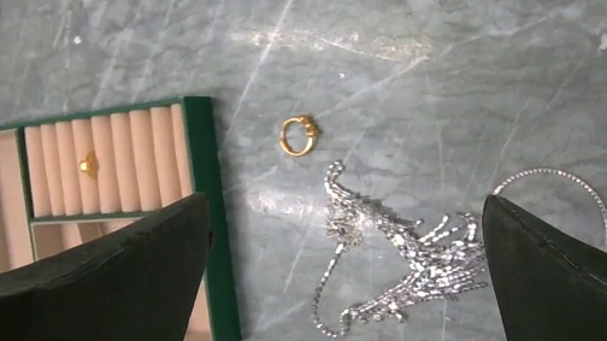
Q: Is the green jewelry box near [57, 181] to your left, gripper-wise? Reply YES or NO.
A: YES
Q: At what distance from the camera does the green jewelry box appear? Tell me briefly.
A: 31.7 centimeters, roughly.
